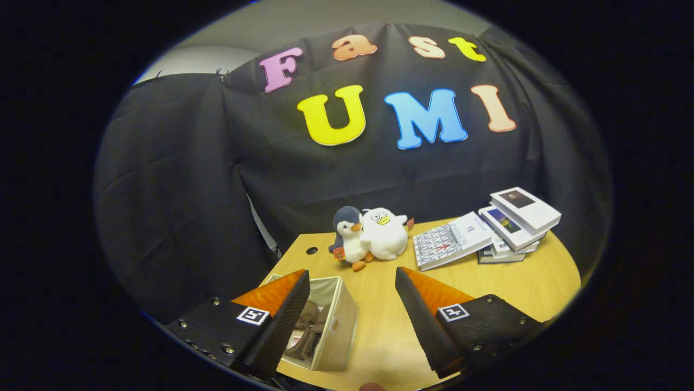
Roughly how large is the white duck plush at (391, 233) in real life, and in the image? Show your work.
Actual span ≈ 14.9 cm
Edges: (363, 232), (407, 235)
Span in pixels = √((407 − 363)² + (235 − 232)²) = 44 px
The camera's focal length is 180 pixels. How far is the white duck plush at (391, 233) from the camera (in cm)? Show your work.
Depth = focal length × actual span ÷ span in pixels = 180 × 14.9 ÷ 44 = 61.0 cm
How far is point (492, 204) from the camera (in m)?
0.53
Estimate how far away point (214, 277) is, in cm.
65.2
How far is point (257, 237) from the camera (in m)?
1.01
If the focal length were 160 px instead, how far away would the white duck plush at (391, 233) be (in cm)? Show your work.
Depth = focal length × actual span ÷ span in pixels = 160 × 14.9 ÷ 44 = 54.2 cm
